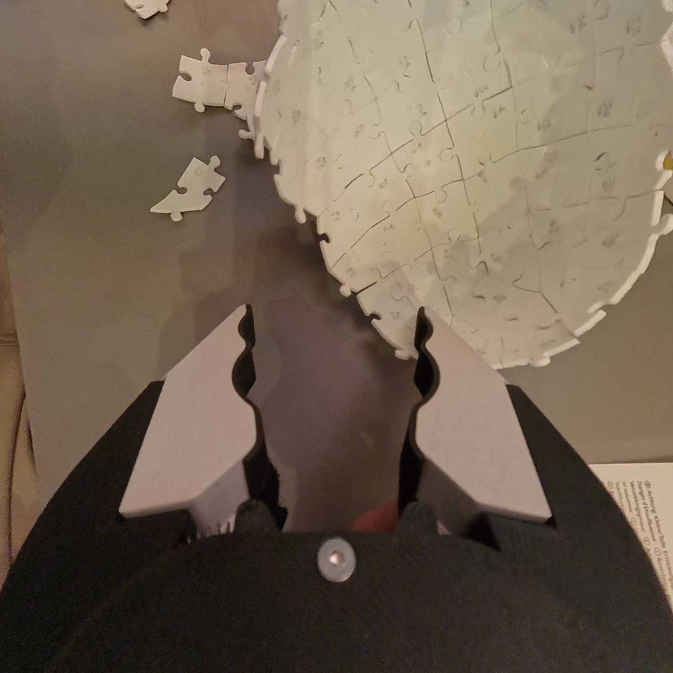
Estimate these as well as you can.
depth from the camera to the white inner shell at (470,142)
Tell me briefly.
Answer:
Roughly 12.6 cm.
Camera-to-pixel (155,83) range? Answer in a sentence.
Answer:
The depth is 20.2 cm.
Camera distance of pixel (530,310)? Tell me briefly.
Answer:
Roughly 11.8 cm.
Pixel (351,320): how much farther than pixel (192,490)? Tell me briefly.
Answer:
Looks like 10.2 cm.
